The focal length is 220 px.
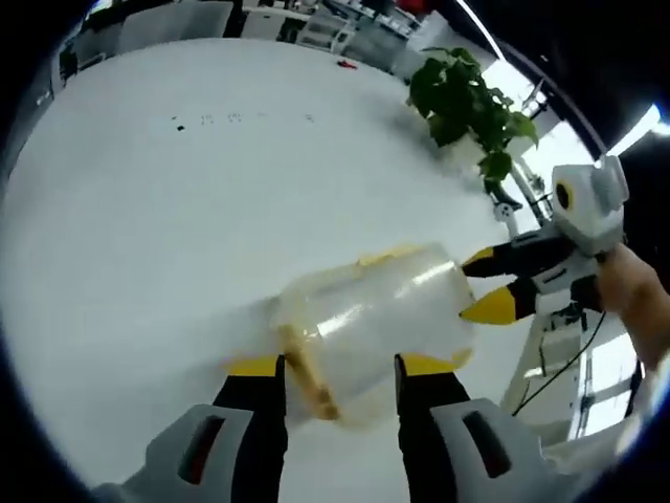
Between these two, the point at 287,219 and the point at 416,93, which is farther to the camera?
the point at 416,93

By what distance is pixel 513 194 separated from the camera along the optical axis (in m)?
0.875

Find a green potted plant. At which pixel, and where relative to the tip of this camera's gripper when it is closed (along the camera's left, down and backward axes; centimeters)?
[467, 100], offset (-26.8, -36.8, -20.1)

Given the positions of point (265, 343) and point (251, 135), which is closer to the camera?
point (265, 343)

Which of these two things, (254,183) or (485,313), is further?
(254,183)

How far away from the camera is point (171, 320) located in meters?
0.136

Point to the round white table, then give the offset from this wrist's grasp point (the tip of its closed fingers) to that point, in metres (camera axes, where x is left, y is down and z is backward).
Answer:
[157,211], offset (0.178, -0.091, -0.037)

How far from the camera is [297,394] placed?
158mm

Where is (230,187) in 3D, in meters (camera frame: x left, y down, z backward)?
(0.117, -0.069, -0.210)

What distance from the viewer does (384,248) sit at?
27.0 cm

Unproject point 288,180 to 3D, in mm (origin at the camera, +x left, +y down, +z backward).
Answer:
(61, -84, -247)

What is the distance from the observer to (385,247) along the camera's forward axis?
0.271m

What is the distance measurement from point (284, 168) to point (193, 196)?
4.55 inches

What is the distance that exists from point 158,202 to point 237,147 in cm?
12.1

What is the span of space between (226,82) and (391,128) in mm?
370

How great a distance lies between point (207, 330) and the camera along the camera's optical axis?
0.487 feet

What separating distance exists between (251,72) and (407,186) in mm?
409

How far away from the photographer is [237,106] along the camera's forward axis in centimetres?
26.6

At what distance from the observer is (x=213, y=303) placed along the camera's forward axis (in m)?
0.160
